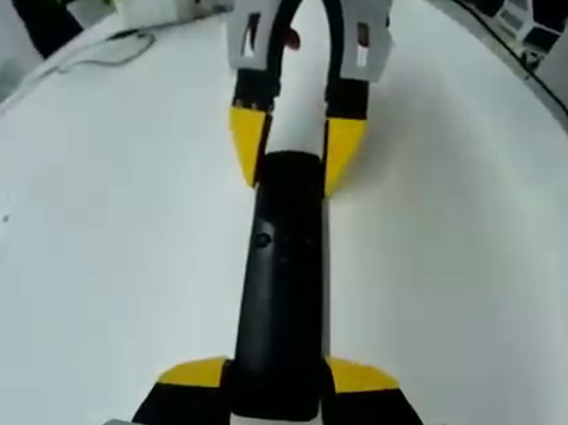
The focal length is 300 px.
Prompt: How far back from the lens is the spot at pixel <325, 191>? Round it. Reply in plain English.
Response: The spot at pixel <325, 191> is at a depth of 18 centimeters.

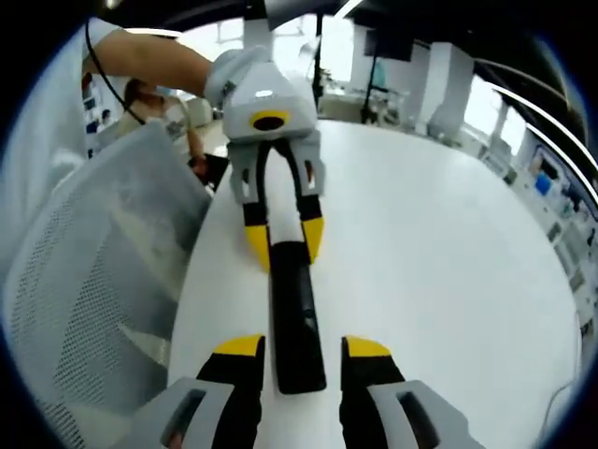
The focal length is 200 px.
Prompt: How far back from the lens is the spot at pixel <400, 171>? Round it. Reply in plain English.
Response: The spot at pixel <400, 171> is at a depth of 38 centimeters.

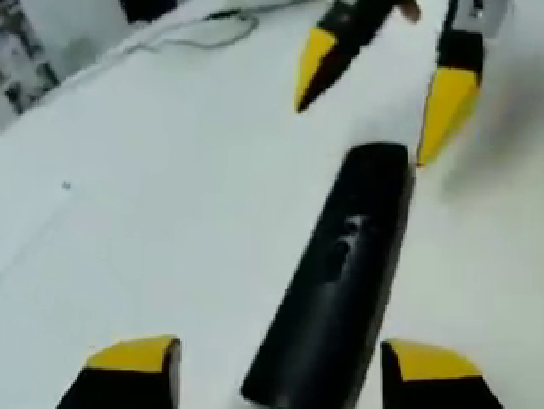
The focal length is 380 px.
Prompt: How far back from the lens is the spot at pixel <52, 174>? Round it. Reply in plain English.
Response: The spot at pixel <52, 174> is at a depth of 39 centimeters.

